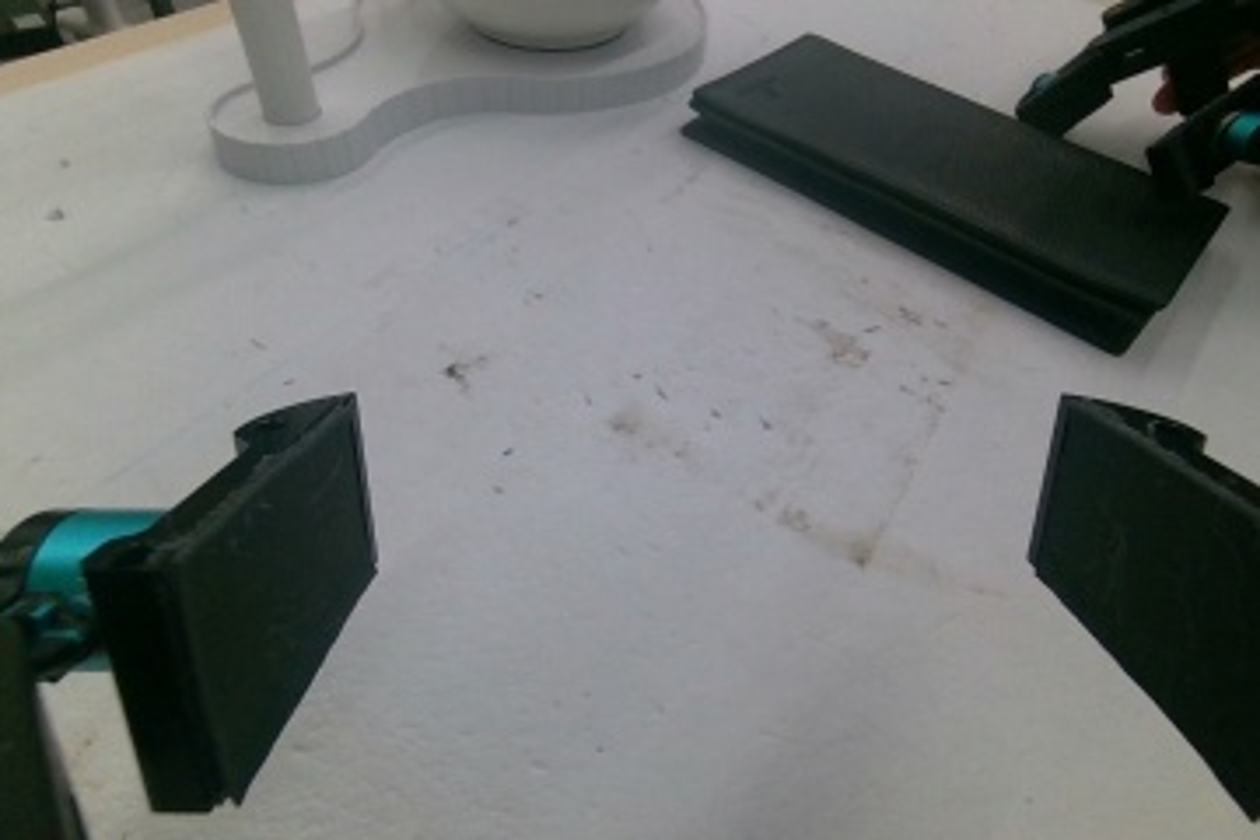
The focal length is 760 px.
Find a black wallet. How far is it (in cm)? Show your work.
Position in the image: (1044, 218)
Edges: (704, 86), (1176, 283)
Apparent size = sqrt((1176 - 704)^2 + (283 - 86)^2) = 511 px
Real size ≈ 18.4 cm
Depth = focal length * real size / apparent size = 760 * 18.4 / 511 = 27.4 cm
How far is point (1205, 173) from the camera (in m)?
0.26
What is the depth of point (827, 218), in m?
0.28
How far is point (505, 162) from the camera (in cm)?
29.2
